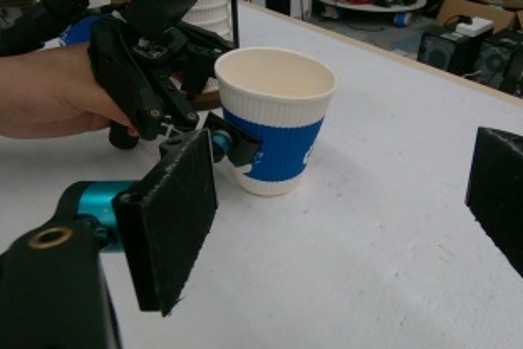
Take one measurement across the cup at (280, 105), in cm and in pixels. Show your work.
True size ≈ 10.5 cm
Opposite edges: (270, 48), (295, 185)
Size in pixels = √((295 − 270)² + (185 − 48)²) = 139 px
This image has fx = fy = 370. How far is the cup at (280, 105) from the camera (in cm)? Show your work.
Depth = focal length × true size ÷ size in pixels = 370 × 10.5 ÷ 139 = 27.9 cm
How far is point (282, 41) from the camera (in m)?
0.57
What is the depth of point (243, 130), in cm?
24.3
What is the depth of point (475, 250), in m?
0.25
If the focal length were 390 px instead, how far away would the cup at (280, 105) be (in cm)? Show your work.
Depth = focal length × true size ÷ size in pixels = 390 × 10.5 ÷ 139 = 29.5 cm
